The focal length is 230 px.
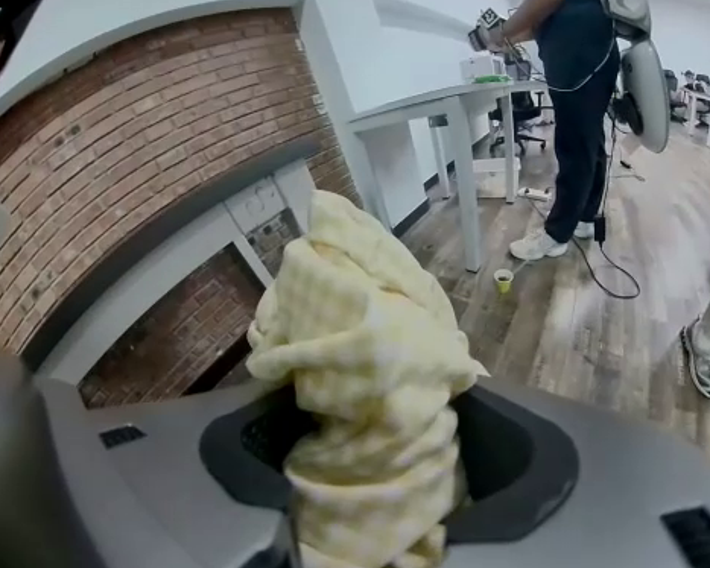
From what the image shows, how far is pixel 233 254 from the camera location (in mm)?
945

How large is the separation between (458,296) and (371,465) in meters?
0.914

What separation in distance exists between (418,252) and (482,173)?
763mm

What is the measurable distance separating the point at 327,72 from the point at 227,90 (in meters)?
0.467

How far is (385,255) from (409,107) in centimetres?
78.3

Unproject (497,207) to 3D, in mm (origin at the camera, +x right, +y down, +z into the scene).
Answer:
(899, -479, 1237)

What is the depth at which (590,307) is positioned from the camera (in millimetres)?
597

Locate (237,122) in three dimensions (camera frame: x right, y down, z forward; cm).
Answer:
(-50.2, -64.5, 77.9)

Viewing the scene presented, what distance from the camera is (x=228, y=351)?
1.029m

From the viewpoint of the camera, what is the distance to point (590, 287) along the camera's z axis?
0.640 m

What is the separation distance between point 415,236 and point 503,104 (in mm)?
903

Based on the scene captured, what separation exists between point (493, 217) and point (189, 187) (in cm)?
151.5

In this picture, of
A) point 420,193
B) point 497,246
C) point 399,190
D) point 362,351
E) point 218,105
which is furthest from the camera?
point 420,193

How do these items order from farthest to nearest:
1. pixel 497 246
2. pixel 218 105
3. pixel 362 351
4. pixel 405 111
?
1. pixel 497 246
2. pixel 218 105
3. pixel 405 111
4. pixel 362 351

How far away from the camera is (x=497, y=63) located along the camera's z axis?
1.203 meters

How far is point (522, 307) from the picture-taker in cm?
73.2

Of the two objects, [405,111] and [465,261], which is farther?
[465,261]

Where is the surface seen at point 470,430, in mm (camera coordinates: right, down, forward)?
(44, 60, 78)

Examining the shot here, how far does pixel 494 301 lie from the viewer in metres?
0.801

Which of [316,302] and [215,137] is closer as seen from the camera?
[316,302]

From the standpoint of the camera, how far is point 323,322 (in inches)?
3.19

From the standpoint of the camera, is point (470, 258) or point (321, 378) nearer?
point (321, 378)

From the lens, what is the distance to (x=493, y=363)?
64.7 centimetres
